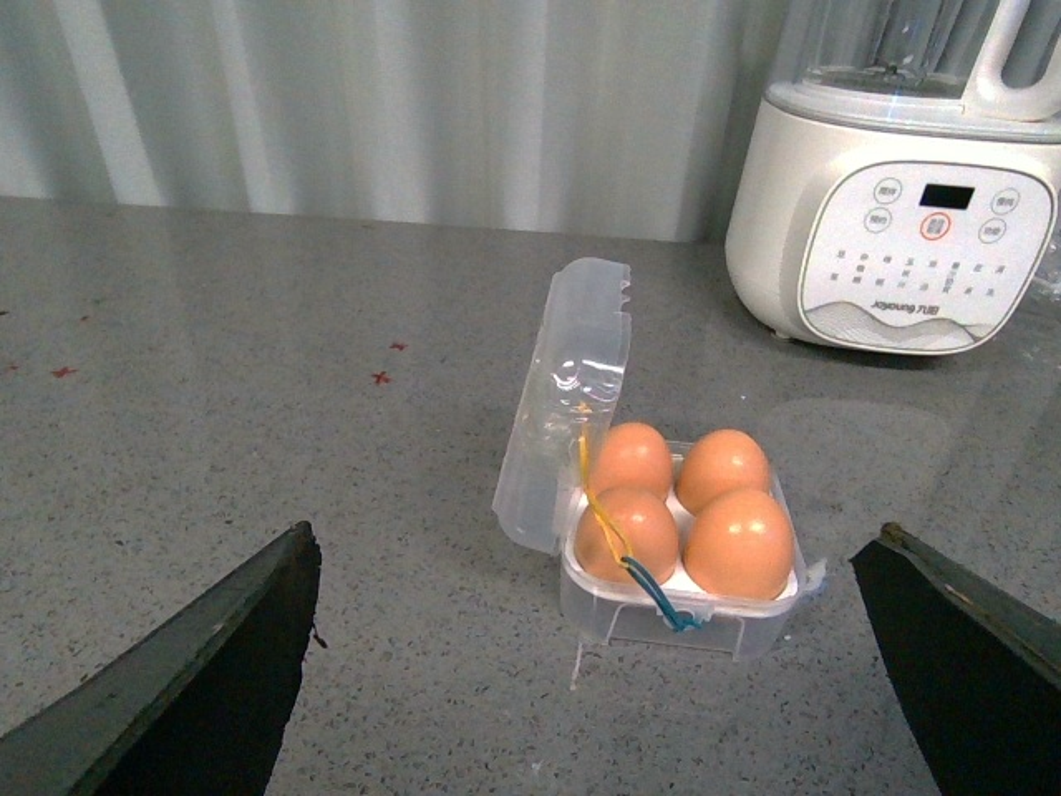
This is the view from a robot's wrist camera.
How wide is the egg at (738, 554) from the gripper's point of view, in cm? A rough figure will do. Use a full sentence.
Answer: A grasp on the egg at (738, 554) requires a jaw opening of about 4 centimeters.
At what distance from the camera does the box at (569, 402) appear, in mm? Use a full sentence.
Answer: The camera is separated from the box at (569, 402) by 230 millimeters.
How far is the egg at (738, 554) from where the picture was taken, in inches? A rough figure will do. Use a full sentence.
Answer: The depth of the egg at (738, 554) is 10 inches.
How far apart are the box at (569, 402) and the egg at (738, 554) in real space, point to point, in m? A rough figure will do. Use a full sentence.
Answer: A string stretched from the box at (569, 402) to the egg at (738, 554) would measure 0.09 meters.
